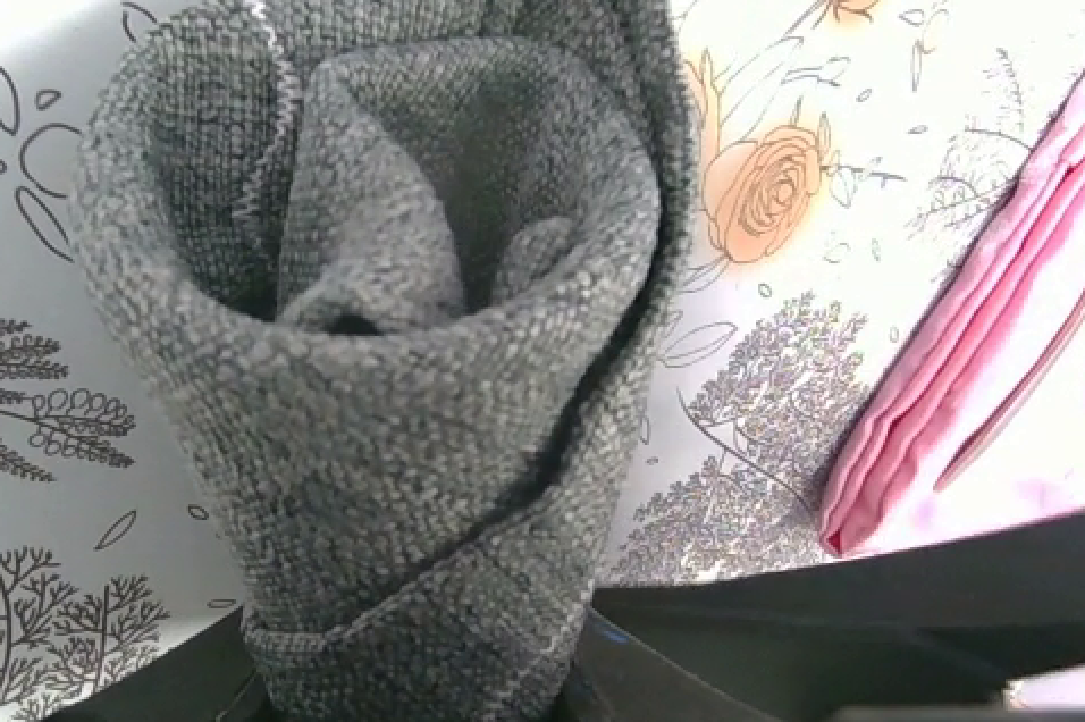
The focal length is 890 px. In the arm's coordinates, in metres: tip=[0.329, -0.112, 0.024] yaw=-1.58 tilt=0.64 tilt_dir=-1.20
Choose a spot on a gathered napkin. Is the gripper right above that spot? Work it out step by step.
Gathered napkin: pixel (384, 182)
Where the gripper would land: (390, 529)
Gap right in the image ≈ -0.017 m
Gap up in the image ≈ 0.074 m
Image right, in the arm's axes = (cos(yaw), sin(yaw)) = (cos(-1.58), sin(-1.58)) = (-0.009, -1.000)
Image up, in the arm's axes = (-sin(yaw), cos(yaw)) = (1.000, -0.009)
Move = gap right × image right + gap up × image up = -0.017 × (-0.009, -1.000) + 0.074 × (1.000, -0.009) = (0.074, 0.016) m
New position = tip + move = (0.329, -0.112) + (0.074, 0.016) = (0.403, -0.096) m
Distance to move = √(0.074² + 0.016²) = 0.076 m
Lined up (within 0.02 m)? 0.076 ≥ 0.02, so no
